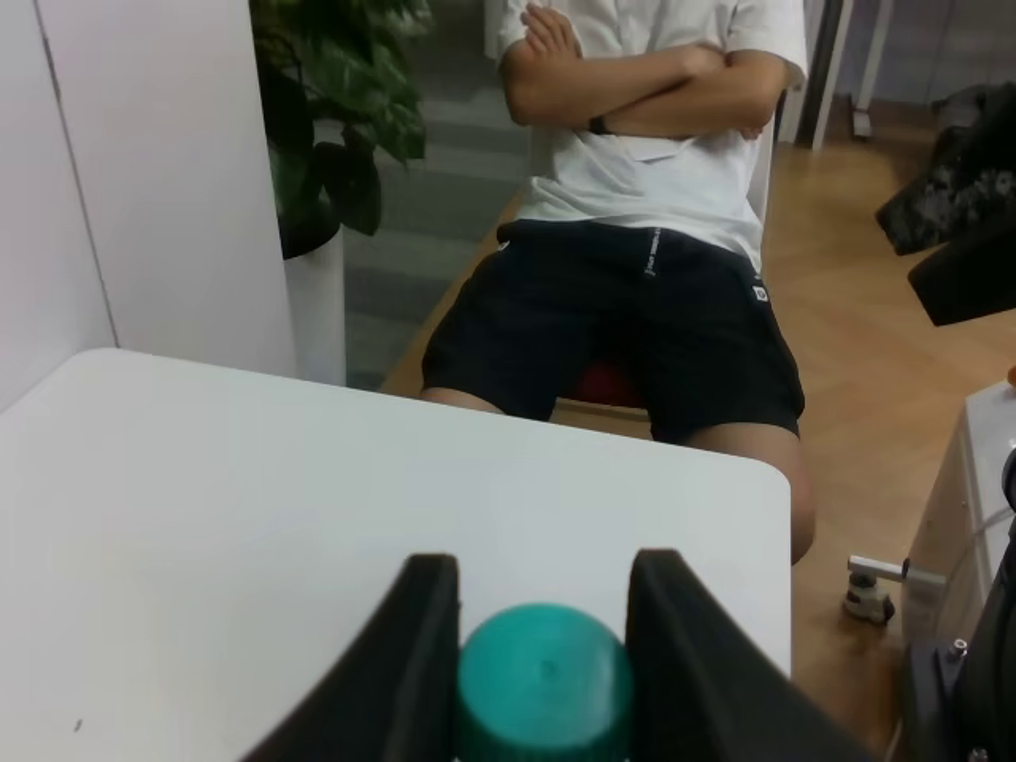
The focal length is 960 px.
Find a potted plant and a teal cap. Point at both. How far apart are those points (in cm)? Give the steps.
Potted plant: pixel (353, 183), depth: about 144.8 cm
Teal cap: pixel (543, 688), depth: about 10.8 cm
Offset in the image plane: about 42.0 cm
Depth offset = 144.8 - 10.8 = 134.0 cm
Straight-line distance = sqrt(offset in the image plane^2 + depth offset^2) = sqrt(42.0^2 + 134.0^2) = 140.4 cm
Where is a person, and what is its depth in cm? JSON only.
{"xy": [635, 238], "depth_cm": 110.4}
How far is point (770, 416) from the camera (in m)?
0.975
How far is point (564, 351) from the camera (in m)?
1.108
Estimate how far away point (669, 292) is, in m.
1.083
